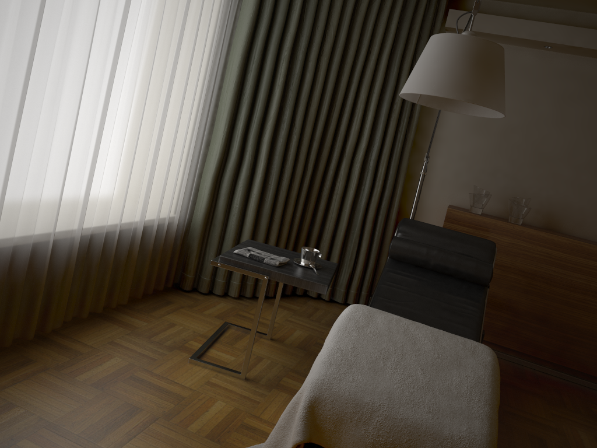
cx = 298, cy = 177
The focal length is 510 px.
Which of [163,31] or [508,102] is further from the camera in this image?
[508,102]

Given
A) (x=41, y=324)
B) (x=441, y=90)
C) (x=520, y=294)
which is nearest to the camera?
(x=441, y=90)

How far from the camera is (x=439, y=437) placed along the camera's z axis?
1571 mm

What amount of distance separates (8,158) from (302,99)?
1932mm

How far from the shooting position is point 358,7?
350 cm

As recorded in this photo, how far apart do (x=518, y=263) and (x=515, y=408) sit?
1.00 metres

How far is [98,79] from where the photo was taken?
220 centimetres

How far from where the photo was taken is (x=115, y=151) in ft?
8.01

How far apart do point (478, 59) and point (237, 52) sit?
1.60 m

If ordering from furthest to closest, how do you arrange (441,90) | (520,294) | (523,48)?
(523,48) > (520,294) > (441,90)

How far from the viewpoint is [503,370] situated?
10.7 ft

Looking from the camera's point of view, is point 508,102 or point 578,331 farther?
point 508,102

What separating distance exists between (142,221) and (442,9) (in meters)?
2.61

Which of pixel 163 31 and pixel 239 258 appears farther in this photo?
pixel 163 31

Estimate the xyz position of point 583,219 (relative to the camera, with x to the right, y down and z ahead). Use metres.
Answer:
(2.05, 0.30, 3.70)

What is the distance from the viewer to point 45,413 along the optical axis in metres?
1.78

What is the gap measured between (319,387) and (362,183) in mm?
2218

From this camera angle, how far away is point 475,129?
3927 millimetres

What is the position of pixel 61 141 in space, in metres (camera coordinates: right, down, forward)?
(-0.97, -0.15, 2.12)

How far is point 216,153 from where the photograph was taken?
3224mm

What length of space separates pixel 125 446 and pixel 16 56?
1.38 meters

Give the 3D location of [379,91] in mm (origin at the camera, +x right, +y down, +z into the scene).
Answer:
(575, -610, 3665)

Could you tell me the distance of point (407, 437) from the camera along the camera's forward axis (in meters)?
1.58
